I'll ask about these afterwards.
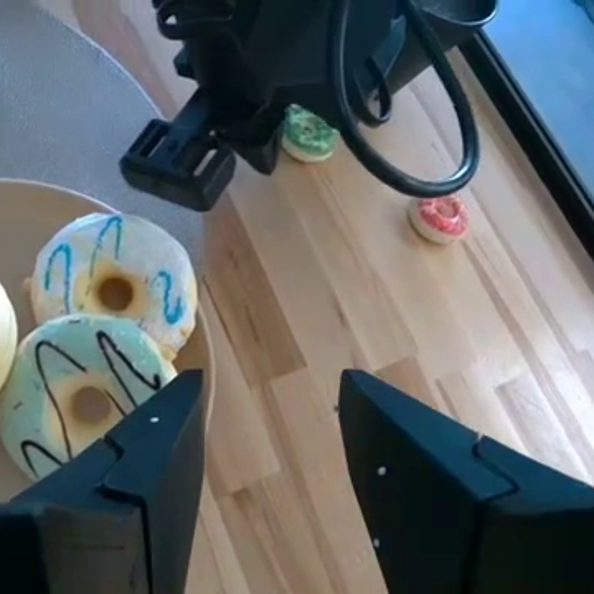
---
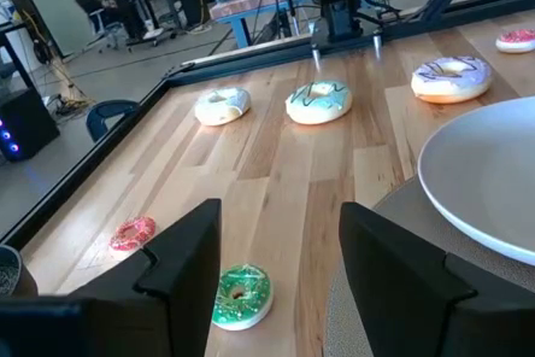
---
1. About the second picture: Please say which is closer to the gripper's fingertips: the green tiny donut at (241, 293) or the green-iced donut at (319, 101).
The green tiny donut
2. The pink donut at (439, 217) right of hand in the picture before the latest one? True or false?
True
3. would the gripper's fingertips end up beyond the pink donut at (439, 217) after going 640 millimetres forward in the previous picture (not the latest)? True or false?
True
